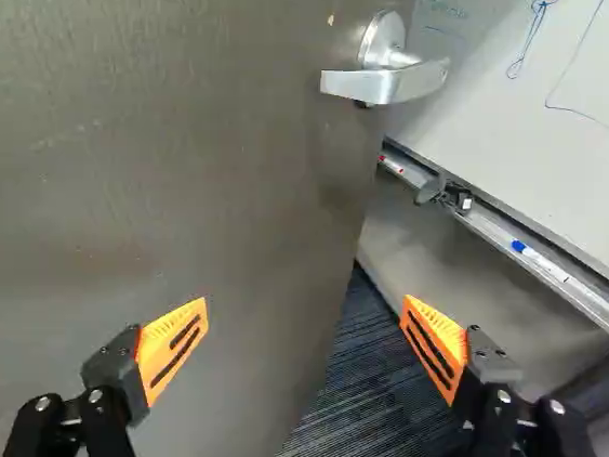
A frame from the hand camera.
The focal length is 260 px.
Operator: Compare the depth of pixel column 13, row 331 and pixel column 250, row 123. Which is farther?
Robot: Pixel column 250, row 123.
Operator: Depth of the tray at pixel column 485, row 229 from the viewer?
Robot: 26.0 in.
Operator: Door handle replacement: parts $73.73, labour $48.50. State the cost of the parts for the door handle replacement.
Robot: The parts cost $73.73.
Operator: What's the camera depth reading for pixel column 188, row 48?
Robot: 5.7 in.
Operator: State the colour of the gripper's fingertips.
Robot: Bright orange
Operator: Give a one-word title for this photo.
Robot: Doorway
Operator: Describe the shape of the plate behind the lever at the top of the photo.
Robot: Round
